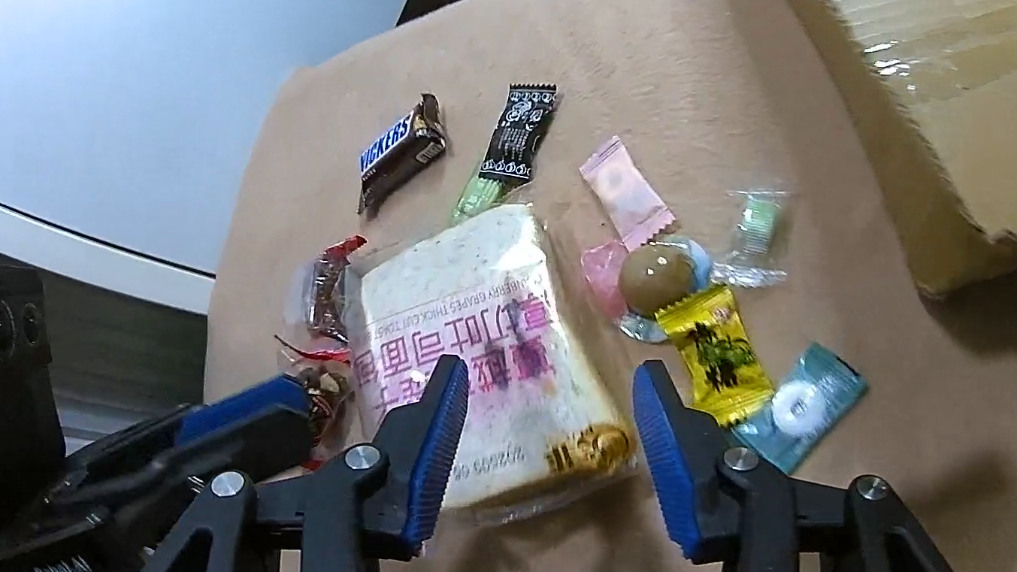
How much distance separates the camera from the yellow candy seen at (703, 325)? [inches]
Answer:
5.8 in.
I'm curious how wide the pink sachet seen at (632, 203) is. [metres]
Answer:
0.020 m.
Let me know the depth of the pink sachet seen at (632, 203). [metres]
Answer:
0.179 m.
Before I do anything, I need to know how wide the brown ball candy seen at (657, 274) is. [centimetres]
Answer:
2.7 cm.
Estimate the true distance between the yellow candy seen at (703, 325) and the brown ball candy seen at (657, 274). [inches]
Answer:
0.9 in.
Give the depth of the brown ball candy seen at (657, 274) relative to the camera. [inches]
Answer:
6.2 in.
